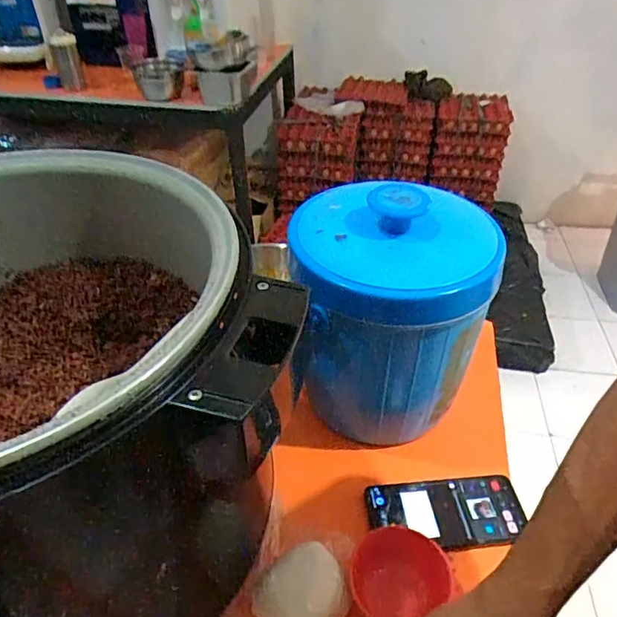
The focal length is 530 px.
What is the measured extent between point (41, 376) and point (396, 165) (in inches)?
79.22

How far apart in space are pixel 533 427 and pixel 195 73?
166.6 centimetres

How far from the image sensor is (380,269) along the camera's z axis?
501 millimetres

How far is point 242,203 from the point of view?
222.0 cm

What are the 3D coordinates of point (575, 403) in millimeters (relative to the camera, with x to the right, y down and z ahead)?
(925, 330, 1826)

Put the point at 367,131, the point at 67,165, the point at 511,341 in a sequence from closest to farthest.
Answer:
the point at 67,165, the point at 511,341, the point at 367,131

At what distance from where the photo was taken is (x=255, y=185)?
2.330 metres

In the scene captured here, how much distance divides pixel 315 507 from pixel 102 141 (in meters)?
2.450

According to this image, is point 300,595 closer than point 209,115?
Yes

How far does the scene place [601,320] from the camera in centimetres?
213.7

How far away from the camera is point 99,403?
26.8 cm

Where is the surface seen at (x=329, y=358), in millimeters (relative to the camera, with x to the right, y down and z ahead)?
(20, 49, 516)

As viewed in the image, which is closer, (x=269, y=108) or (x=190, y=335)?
(x=190, y=335)

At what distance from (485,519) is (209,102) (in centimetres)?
187.4

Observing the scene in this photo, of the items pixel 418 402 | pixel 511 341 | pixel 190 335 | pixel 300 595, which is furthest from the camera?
pixel 511 341

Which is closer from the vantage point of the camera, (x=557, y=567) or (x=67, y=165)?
(x=557, y=567)

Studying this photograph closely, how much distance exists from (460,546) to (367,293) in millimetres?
282

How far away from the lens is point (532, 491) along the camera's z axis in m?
1.568

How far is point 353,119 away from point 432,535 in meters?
1.841

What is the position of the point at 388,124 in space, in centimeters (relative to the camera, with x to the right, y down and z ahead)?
(35.1, -80.6, 230.9)

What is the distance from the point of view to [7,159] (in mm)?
520

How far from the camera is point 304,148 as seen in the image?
209.9cm

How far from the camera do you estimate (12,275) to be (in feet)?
1.811
